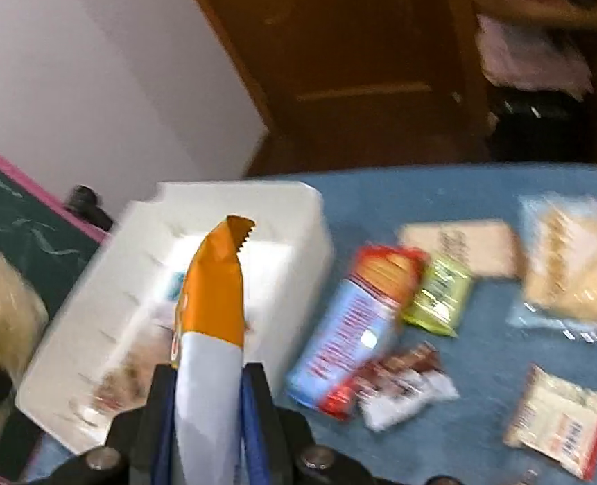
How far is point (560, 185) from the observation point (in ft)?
1.328

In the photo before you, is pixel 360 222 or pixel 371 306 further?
pixel 360 222

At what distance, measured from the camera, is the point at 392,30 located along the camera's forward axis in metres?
1.272

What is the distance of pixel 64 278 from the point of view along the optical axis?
662 millimetres

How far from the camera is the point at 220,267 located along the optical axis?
0.126 metres

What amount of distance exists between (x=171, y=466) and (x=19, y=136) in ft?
3.261

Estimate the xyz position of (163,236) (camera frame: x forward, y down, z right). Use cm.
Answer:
(54.2, -0.9, -17.7)

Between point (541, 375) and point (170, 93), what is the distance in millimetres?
1278

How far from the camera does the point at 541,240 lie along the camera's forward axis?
350 millimetres

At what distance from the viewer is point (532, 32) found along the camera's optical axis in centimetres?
88.1

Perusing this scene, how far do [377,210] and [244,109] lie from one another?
1.290 metres

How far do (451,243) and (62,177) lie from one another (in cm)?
91.4

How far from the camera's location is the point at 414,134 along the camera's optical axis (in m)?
1.572

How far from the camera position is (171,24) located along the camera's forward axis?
48.98 inches

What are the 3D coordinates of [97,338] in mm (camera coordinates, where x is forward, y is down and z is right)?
(454, 115, -236)

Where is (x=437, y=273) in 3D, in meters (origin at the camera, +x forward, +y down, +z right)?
(0.373, 0.026, 0.128)

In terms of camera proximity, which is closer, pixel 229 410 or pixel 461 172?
pixel 229 410

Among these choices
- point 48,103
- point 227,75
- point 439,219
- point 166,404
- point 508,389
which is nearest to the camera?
point 166,404

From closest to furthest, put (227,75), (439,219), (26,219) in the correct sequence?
(439,219)
(26,219)
(227,75)

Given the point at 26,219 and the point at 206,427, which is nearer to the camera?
the point at 206,427

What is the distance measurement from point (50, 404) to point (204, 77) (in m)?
1.277

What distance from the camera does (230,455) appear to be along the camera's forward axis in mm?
93

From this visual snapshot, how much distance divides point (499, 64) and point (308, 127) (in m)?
0.956
